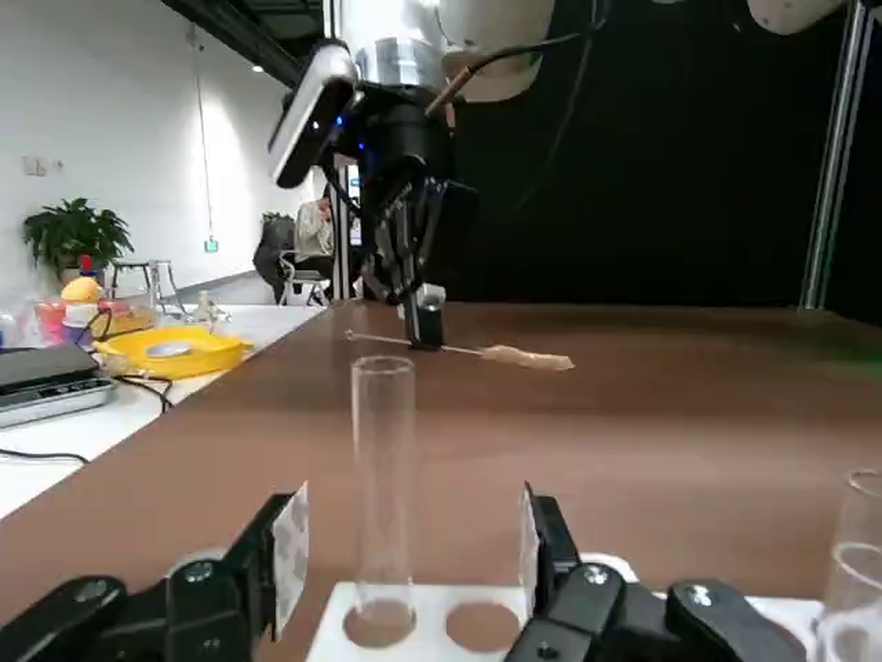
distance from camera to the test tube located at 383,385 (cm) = 15
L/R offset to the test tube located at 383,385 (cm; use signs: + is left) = +1
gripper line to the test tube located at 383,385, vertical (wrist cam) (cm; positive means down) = -4
